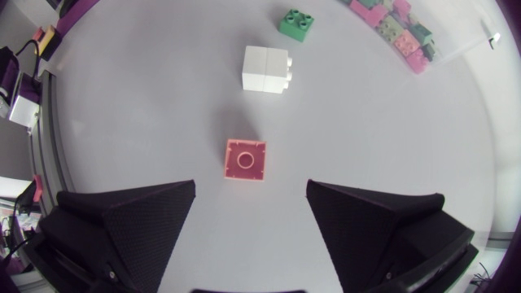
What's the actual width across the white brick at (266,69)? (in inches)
About 1.6 in, judging by the image.
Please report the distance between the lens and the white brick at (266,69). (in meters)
0.150 m from the camera.
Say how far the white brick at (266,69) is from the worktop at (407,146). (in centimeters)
They're about 19.2 cm apart.
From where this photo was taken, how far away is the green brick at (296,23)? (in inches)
The camera is 7.0 in from the green brick at (296,23).
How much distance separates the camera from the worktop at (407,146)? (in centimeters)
About 16.9 cm from the camera.
